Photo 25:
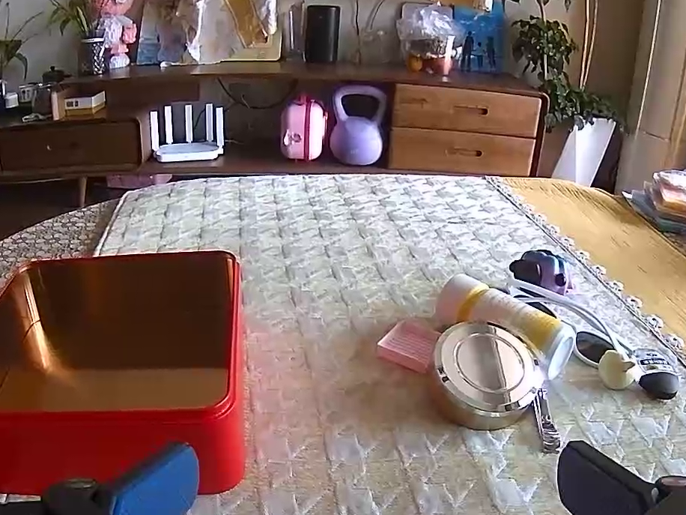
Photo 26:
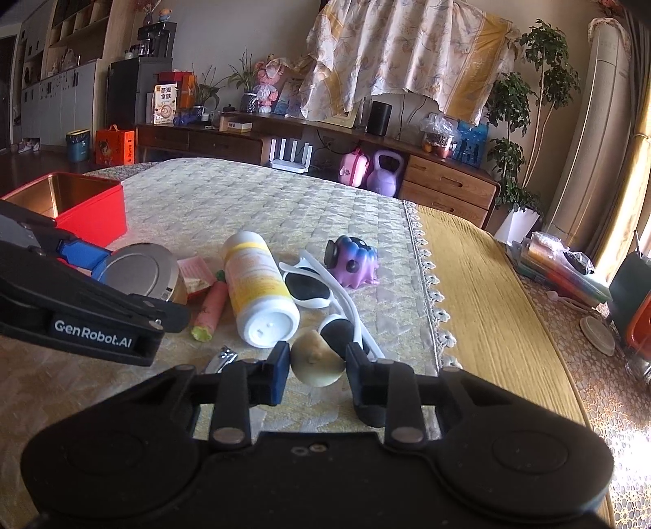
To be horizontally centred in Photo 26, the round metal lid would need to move right.
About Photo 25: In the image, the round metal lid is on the right.
